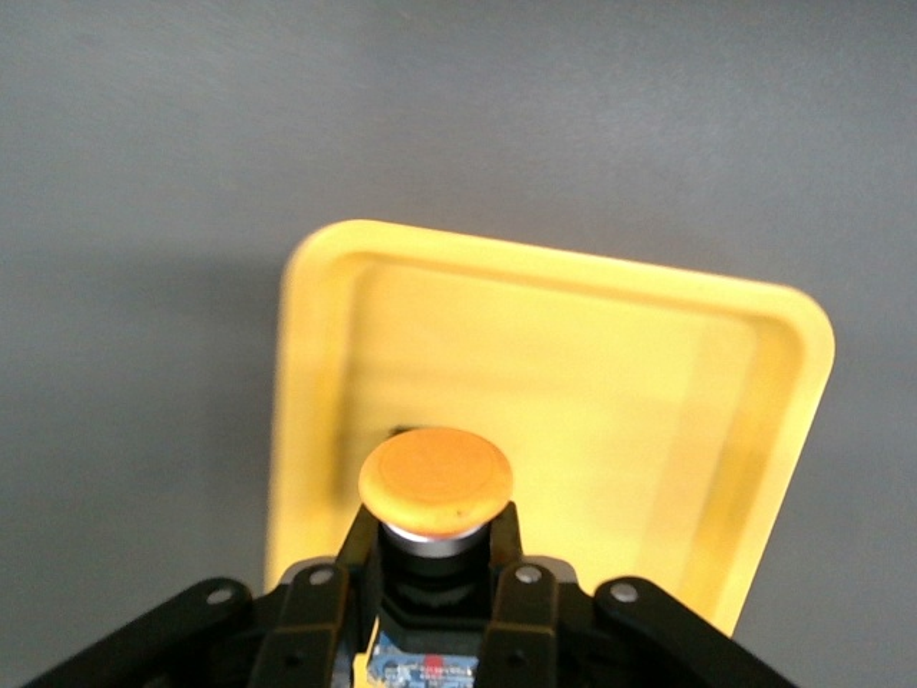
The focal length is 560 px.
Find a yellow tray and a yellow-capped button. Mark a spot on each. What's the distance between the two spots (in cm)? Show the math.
Yellow tray: at (648, 394), depth: about 30.4 cm
Yellow-capped button: at (434, 480), depth: about 14.2 cm
Difference in the image plane: about 10.9 cm
Depth difference = 30.4 - 14.2 = 16.2 cm
Straight-line distance = sqrt(difference in the image plane^2 + depth difference^2) = sqrt(10.9^2 + 16.2^2) = 19.5 cm
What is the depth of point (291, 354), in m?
0.270
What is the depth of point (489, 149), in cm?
27.1
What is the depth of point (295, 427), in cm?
28.2
